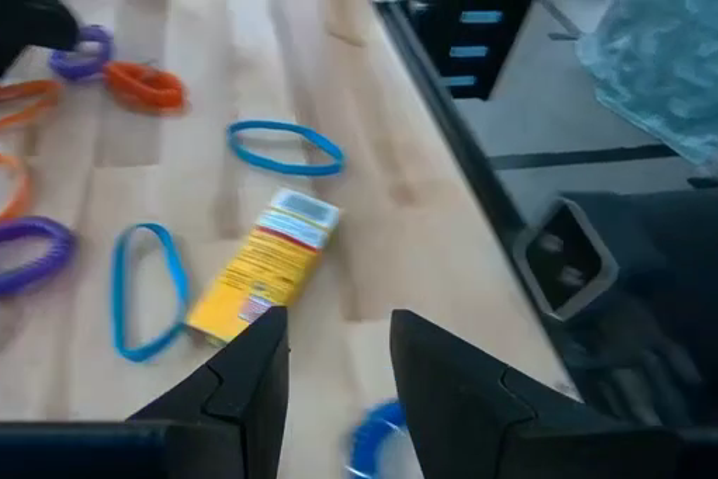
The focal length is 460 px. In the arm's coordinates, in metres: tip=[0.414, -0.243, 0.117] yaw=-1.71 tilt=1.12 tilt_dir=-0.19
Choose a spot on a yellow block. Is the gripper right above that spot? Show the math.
Yellow block: pixel (264, 266)
Where the gripper would land: (299, 468)
Offset right in the picture ≈ -0.019 m
Offset up in the picture ≈ 0.084 m
Picture right, in the arm's axes = (cos(yaw), sin(yaw)) = (cos(-1.71), sin(-1.71)) = (-0.139, -0.990)
Picture up, in the arm's axes = (-sin(yaw), cos(yaw)) = (0.990, -0.139)
Move = offset right * picture right + offset up * picture up = -0.019 * (-0.139, -0.990) + 0.084 * (0.990, -0.139) = (0.086, 0.007) m
Target = tip + move = (0.414, -0.243) + (0.086, 0.007) = (0.500, -0.236) m
Distance to move = sqrt(0.086^2 + 0.007^2) = 0.086 m
Lined up (within 0.02 m)? 0.086 >= 0.02, so no
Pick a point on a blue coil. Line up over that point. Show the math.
Blue coil: pixel (375, 447)
Where the gripper would land: (299, 468)
Offset right in the picture ≈ 0.028 m
Offset up in the picture ≈ 0.006 m
Picture right, in the arm's axes = (cos(yaw), sin(yaw)) = (cos(-1.71), sin(-1.71)) = (-0.139, -0.990)
Picture up, in the arm's axes = (-sin(yaw), cos(yaw)) = (0.990, -0.139)
Move = offset right * picture right + offset up * picture up = 0.028 * (-0.139, -0.990) + 0.006 * (0.990, -0.139) = (0.002, -0.029) m
Target = tip + move = (0.414, -0.243) + (0.002, -0.029) = (0.416, -0.272) m
Distance to move = sqrt(0.002^2 + (-0.029)^2) = 0.029 m
Lined up before the move (within 0.02 m)? 0.029 >= 0.02, so no
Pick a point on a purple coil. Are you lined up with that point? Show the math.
Purple coil: pixel (11, 254)
Where the gripper would land: (299, 468)
Offset right in the picture ≈ -0.146 m
Offset up in the picture ≈ 0.097 m
Picture right, in the arm's axes = (cos(yaw), sin(yaw)) = (cos(-1.71), sin(-1.71)) = (-0.139, -0.990)
Picture up, in the arm's axes = (-sin(yaw), cos(yaw)) = (0.990, -0.139)
Move = offset right * picture right + offset up * picture up = -0.146 * (-0.139, -0.990) + 0.097 * (0.990, -0.139) = (0.116, 0.131) m
Target = tip + move = (0.414, -0.243) + (0.116, 0.131) = (0.530, -0.112) m
Distance to move = sqrt(0.116^2 + 0.131^2) = 0.175 m
Lined up (within 0.02 m)? 0.175 >= 0.02, so no
